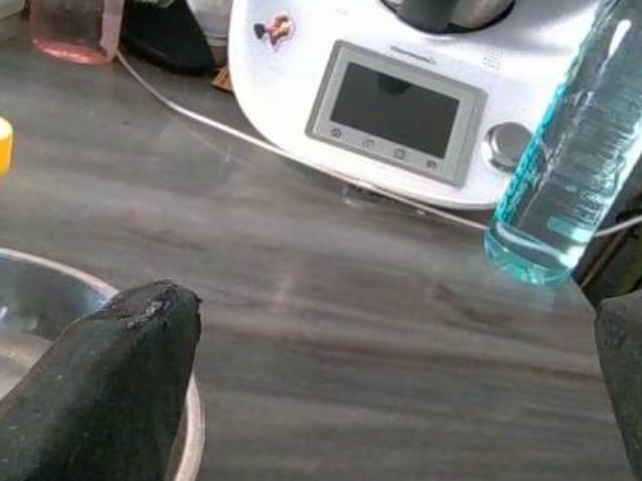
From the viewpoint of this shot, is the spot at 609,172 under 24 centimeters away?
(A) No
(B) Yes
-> (A)
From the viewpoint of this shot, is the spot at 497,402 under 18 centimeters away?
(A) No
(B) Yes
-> (A)
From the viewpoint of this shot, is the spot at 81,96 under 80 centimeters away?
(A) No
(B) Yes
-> (B)
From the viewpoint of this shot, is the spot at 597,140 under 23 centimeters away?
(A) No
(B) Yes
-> (A)
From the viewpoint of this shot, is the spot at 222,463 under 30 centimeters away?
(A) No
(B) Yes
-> (B)
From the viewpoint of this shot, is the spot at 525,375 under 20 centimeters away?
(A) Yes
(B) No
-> (B)
